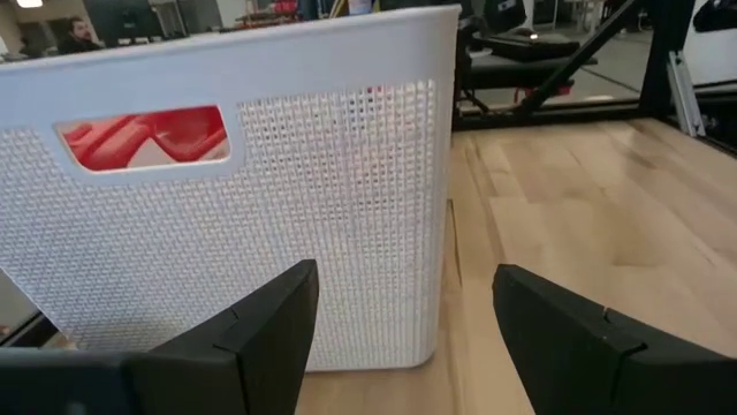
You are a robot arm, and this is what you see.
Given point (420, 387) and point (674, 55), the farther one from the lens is point (674, 55).
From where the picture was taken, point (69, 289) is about 21.9 cm away.
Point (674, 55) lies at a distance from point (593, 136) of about 25.7 cm.
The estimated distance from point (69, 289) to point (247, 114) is 16.0 cm.
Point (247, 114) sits 17.0 cm from the camera.
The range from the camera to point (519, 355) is 9.0 cm.
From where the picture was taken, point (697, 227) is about 32.3 cm away.
